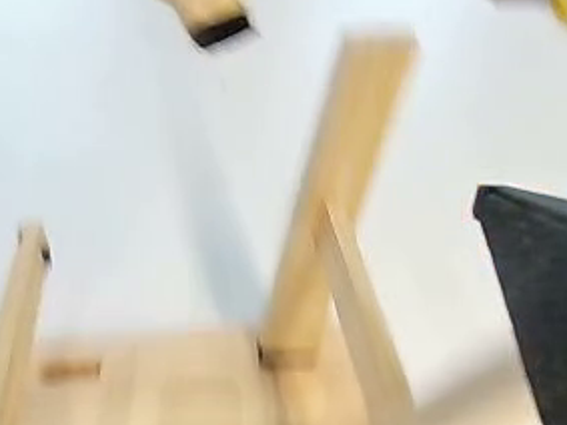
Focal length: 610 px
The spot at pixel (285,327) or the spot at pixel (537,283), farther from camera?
The spot at pixel (285,327).
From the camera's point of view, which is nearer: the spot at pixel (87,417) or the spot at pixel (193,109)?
Closer: the spot at pixel (87,417)
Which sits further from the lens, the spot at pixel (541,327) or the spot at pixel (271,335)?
The spot at pixel (271,335) is farther.
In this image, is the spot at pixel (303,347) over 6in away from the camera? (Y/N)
Y
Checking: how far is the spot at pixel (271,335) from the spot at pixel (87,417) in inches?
Best guess: 5in.
